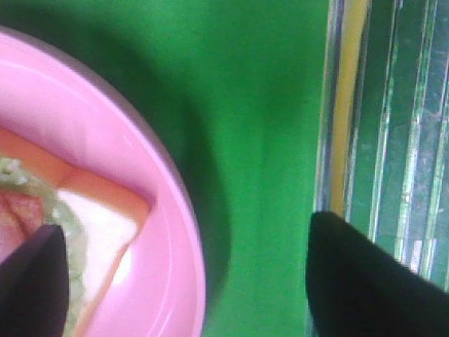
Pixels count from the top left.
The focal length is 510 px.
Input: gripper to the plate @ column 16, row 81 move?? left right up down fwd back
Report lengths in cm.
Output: left 6.7 / up 0.9 / forward 11.5
